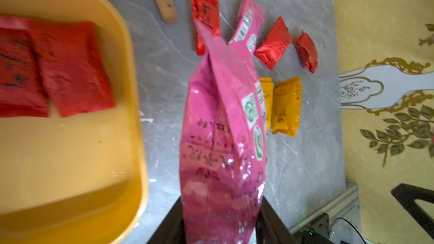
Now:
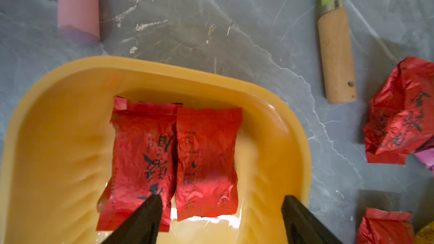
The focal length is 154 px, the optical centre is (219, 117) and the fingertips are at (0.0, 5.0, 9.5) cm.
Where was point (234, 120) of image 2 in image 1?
[86, 28]
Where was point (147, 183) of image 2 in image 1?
[10, 73]
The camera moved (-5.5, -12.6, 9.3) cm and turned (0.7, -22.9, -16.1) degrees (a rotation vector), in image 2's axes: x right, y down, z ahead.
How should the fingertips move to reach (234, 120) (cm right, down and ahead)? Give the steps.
In image 1: (86, 28)
Lens distortion: small, but non-square pixels can throw off triangulation
Estimated depth: about 13.0 cm
Right of the camera = (x - centre x) * depth / focal length = (234 - 219) * 13.0 / 154 = 1.3 cm
Down from the camera = (y - centre y) * depth / focal length = (120 - 117) * 13.0 / 154 = 0.3 cm
From the fingertips = (right, down, depth) - fingertips = (1.3, 0.3, 13.0) - (0.0, 5.0, 9.5) = (1.3, -4.7, 3.5) cm
Between the fingers? no
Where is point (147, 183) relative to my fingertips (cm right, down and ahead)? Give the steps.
In image 1: (10, 73)
Lens distortion: small
Corrected for the turn = (10, 73) rotated by (-0.7, 22.9, 16.1) degrees = (140, 56)
Disparity in y = 56 - 183 = -127 px
Pixels from centre = 56 - 117 = -61 px
Depth = (focal length * move down - pixels from centre * move ahead) / disparity = (154 * (-12.6) - (-61) * 9.3) / (-127) = (-1940.4 - (-567.3)) / (-127) = -1373.1 / (-127) = 10.8 cm
Right of the camera: about -5.0 cm
Down from the camera: about 4.4 cm
From the fingertips = (right, down, depth) - fingertips = (-5.0, 4.4, 10.8) - (0.0, 5.0, 9.5) = (-5.0, -0.6, 1.3) cm
Between the fingers? no
